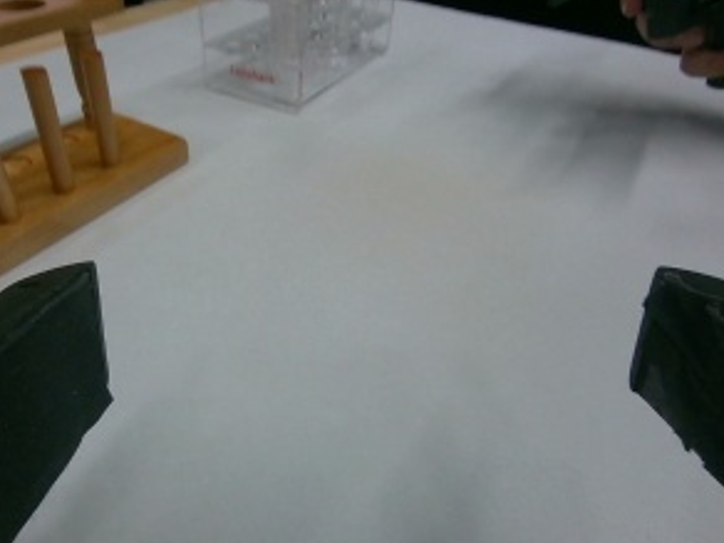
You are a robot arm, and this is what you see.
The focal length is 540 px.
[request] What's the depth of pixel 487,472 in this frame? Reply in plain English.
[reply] About 177 mm.
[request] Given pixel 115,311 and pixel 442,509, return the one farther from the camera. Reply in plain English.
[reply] Pixel 115,311, it's more distant.
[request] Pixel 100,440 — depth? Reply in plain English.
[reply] About 169 mm.
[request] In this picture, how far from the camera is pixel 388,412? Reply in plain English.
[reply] I'd estimate 190 mm.
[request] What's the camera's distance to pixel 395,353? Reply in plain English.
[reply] The camera is 211 mm from pixel 395,353.
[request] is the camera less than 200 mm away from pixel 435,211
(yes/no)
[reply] no
